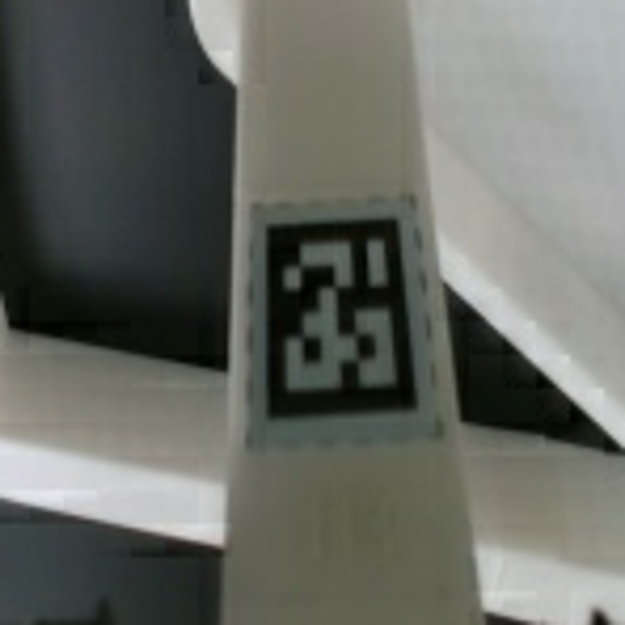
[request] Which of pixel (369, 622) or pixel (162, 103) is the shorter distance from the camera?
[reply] I'd say pixel (369, 622).
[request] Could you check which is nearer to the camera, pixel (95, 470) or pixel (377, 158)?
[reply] Pretty sure it's pixel (377, 158).
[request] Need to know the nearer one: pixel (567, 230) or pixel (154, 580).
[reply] It looks like pixel (567, 230) is nearer.
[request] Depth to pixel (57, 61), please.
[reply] 0.209 m.
